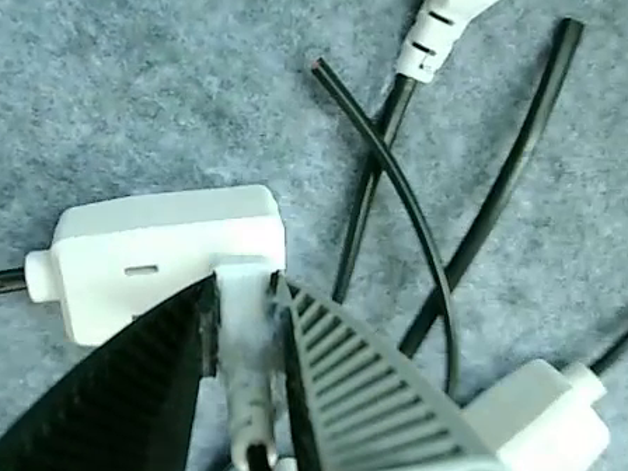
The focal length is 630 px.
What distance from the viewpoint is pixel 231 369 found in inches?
4.86

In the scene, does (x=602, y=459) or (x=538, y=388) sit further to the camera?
(x=602, y=459)

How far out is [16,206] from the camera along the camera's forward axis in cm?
14.0

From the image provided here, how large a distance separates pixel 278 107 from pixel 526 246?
79 mm

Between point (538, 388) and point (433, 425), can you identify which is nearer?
point (433, 425)

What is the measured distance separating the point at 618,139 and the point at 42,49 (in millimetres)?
139

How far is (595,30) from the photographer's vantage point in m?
0.151

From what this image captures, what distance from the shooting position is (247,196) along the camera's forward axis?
14.2cm

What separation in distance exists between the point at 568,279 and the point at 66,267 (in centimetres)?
13.3

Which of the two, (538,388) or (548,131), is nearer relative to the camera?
(548,131)

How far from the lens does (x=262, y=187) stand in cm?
14.7

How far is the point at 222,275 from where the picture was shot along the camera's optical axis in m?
0.129

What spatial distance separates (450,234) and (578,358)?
0.063 metres

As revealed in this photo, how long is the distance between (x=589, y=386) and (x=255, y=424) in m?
0.117

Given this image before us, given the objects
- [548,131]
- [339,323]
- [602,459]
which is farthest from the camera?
[602,459]

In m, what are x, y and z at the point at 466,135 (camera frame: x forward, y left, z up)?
(0.156, -0.037, 0.024)

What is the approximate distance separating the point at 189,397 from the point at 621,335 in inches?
5.58

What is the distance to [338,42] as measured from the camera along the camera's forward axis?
0.139 m

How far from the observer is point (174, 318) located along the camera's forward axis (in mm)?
115

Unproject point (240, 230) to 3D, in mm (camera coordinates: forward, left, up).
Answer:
(134, 16, 1)

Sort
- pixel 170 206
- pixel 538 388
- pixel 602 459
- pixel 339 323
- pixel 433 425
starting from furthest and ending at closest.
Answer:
pixel 602 459 → pixel 538 388 → pixel 170 206 → pixel 339 323 → pixel 433 425

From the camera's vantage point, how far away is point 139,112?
13.7cm

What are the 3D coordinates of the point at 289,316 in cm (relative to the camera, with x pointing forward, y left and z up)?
(11.8, 0.5, -1.5)
